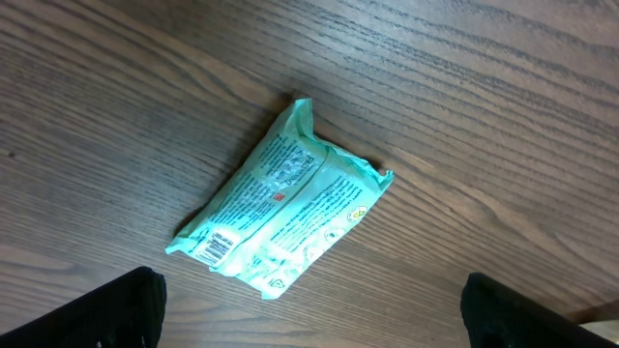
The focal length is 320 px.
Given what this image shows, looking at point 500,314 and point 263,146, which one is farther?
point 263,146

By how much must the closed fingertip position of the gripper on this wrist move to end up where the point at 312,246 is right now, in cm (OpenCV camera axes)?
(0.2, 1.0, 9.5)

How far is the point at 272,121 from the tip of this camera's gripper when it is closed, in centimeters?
10.5

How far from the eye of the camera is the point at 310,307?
9.68 inches

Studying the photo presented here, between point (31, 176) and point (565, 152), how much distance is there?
1.077ft

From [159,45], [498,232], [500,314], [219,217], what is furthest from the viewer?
[498,232]

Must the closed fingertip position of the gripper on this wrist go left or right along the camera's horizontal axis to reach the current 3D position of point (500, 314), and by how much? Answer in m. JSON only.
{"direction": "right", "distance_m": 0.048}

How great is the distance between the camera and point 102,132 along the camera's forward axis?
16.9 centimetres

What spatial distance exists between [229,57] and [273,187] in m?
0.070

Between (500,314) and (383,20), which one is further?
(383,20)

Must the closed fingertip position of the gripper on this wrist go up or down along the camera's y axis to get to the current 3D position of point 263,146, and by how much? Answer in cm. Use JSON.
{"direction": "up", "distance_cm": 4.8}

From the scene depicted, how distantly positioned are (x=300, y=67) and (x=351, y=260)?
5.47 inches

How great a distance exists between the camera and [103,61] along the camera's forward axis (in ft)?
0.505

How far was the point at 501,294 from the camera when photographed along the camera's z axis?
0.078 meters

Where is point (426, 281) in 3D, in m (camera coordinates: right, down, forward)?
(0.091, 0.084, 0.246)

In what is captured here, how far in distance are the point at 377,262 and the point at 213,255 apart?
11.7 cm

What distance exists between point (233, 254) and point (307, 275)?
2.59 inches

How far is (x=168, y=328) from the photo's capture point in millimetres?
241

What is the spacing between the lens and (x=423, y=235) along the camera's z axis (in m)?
0.225

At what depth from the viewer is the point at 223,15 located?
15.1 centimetres

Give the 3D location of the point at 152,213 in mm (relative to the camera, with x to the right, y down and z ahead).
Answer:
(-98, 24, 194)

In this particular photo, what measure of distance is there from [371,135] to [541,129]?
0.360 ft

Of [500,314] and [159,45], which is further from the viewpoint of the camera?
[159,45]

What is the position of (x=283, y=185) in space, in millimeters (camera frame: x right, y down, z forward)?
(-14, 5, 163)

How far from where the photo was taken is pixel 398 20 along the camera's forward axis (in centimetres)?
16.0

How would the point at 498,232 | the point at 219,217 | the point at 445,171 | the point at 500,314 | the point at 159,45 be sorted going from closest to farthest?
the point at 500,314 → the point at 159,45 → the point at 219,217 → the point at 445,171 → the point at 498,232

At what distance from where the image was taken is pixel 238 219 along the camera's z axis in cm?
17.7
